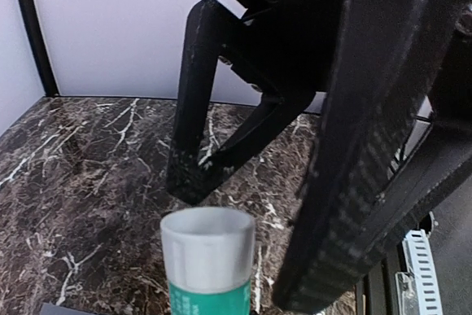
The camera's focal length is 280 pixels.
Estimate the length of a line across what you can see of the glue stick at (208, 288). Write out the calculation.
Actual span ≈ 2.1 cm
Endpoints: (168, 288), (250, 288)
Span in pixels = 250 - 168 = 82 px
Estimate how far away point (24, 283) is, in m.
0.284
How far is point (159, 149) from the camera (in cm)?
45.7
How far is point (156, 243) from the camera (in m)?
0.328
